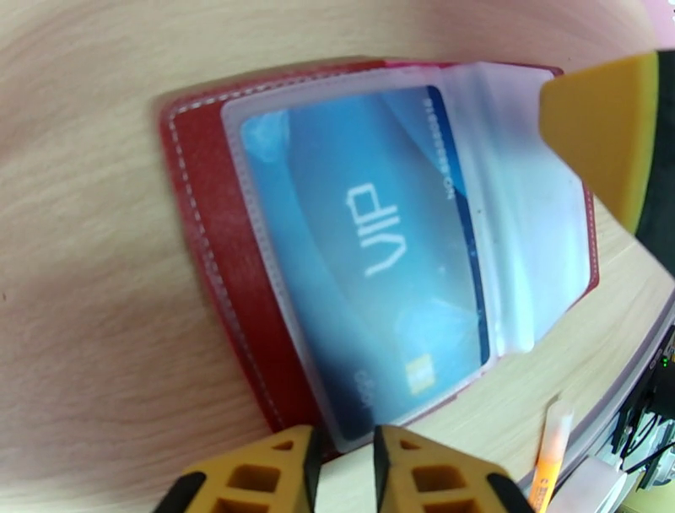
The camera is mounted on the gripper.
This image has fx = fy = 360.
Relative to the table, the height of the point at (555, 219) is 0.015 m.
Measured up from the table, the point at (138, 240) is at 0.000 m.
